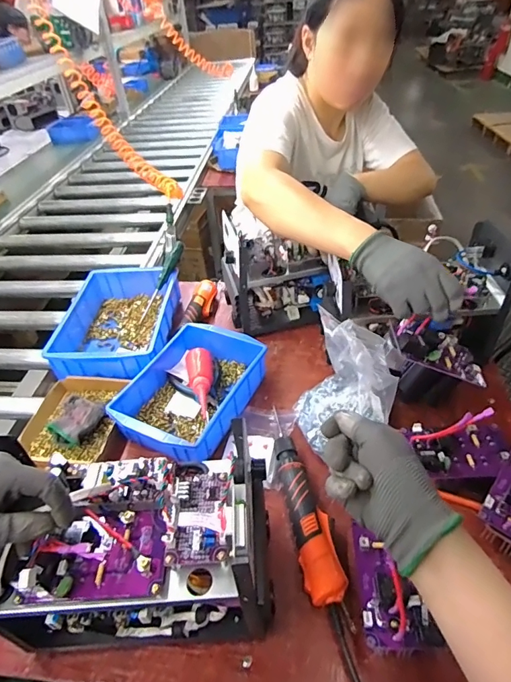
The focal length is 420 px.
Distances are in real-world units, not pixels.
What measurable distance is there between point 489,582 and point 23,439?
694 mm

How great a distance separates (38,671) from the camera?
18.78 inches

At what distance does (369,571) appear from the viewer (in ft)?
1.546

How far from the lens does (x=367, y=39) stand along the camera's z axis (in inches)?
29.79

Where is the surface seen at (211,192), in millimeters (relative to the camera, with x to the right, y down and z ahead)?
(-190, -640, 1820)

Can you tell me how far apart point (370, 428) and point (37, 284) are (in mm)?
1249

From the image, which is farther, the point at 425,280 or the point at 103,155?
the point at 103,155

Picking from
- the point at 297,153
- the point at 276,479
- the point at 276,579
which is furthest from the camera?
the point at 297,153

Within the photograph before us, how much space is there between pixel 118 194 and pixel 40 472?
70.08 inches

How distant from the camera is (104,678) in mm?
466

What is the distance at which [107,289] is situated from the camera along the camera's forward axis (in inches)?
39.60

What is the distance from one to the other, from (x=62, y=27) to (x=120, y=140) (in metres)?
0.966

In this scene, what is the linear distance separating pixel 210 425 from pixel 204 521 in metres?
0.260

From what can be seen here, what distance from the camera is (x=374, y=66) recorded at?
0.782m

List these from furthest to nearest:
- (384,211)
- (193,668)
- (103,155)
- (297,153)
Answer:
(103,155) → (384,211) → (297,153) → (193,668)

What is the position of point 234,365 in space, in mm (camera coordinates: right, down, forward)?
(-39, 47, 810)

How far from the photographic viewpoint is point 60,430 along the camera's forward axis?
665 mm

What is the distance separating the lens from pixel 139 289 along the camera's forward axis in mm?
1040

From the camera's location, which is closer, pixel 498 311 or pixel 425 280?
pixel 425 280

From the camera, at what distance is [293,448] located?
0.646m

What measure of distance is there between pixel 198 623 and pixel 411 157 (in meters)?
0.935

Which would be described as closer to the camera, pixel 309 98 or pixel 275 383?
pixel 275 383

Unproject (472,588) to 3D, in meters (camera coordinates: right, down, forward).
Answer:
(0.162, 0.185, 0.315)
